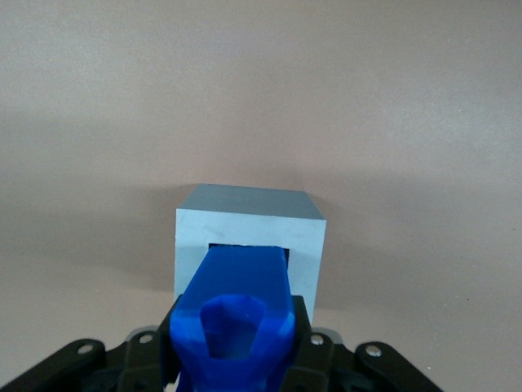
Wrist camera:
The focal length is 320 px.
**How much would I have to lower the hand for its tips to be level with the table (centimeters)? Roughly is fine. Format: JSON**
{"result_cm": 12}

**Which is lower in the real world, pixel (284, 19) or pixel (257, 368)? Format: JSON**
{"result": "pixel (284, 19)"}

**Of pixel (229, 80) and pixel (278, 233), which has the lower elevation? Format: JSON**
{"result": "pixel (229, 80)"}

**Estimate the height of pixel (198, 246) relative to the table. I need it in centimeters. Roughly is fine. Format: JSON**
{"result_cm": 8}

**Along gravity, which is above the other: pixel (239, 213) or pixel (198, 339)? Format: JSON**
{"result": "pixel (198, 339)"}

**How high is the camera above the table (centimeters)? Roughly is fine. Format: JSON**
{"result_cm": 26}

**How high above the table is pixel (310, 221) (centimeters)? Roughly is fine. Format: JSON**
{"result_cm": 8}

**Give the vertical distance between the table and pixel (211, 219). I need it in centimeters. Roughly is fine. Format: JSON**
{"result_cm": 8}

